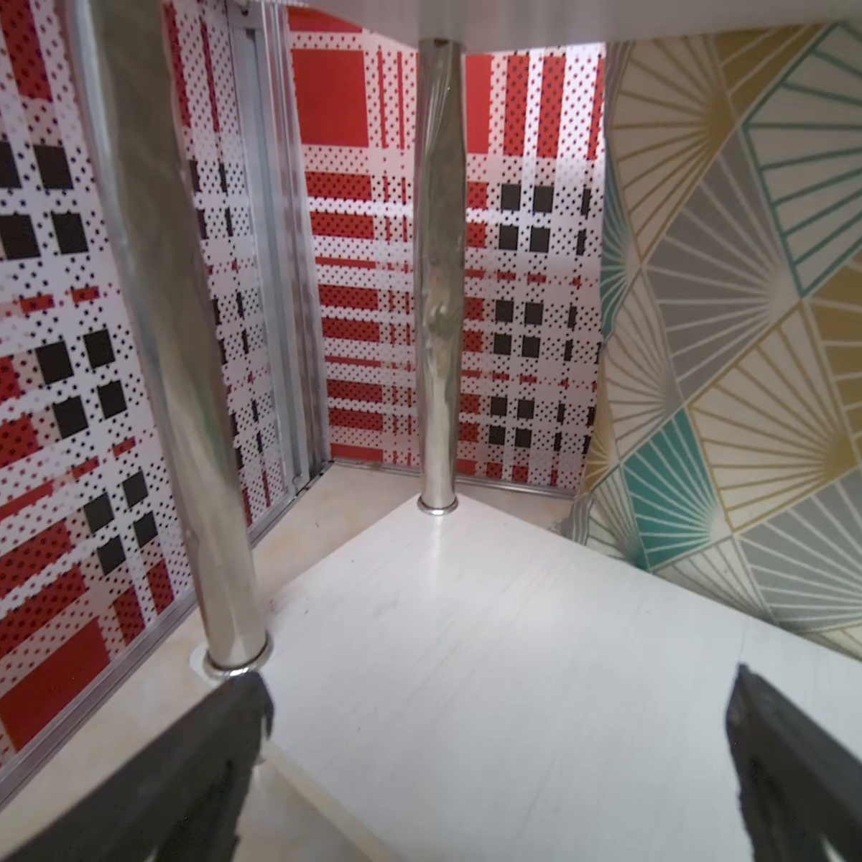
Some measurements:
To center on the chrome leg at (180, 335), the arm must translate left.
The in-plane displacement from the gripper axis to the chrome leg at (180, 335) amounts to 110 mm to the left and 38 mm up.
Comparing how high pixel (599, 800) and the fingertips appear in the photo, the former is lower.
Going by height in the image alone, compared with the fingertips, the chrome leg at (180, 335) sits higher.
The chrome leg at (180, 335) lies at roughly 171 mm from the camera.
